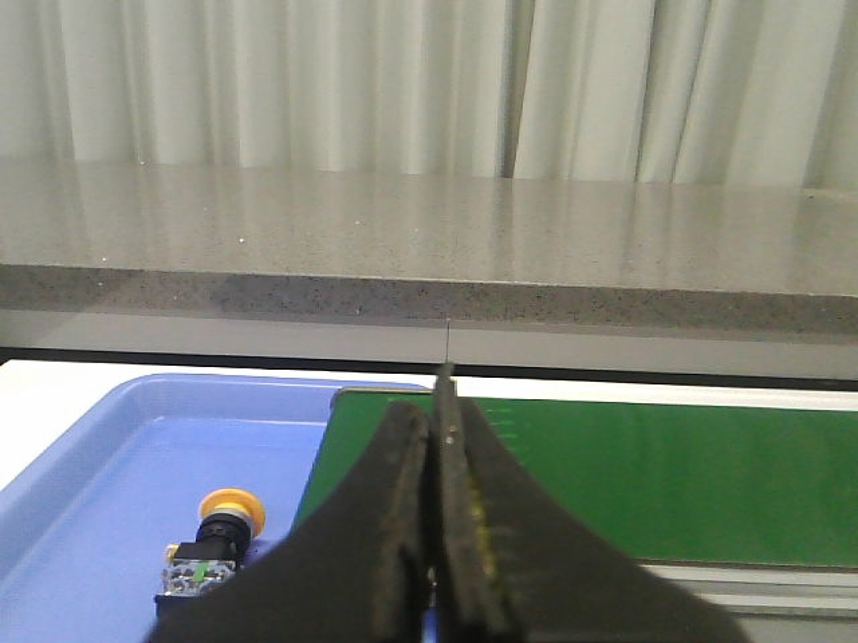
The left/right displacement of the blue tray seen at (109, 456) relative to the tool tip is 212 millimetres left.
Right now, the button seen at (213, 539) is 272 millimetres from the gripper tips.
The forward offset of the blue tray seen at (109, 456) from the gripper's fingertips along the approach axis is 289 millimetres.
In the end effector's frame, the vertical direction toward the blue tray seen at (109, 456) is down.
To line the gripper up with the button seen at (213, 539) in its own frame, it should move 109 millimetres left and 168 millimetres down.
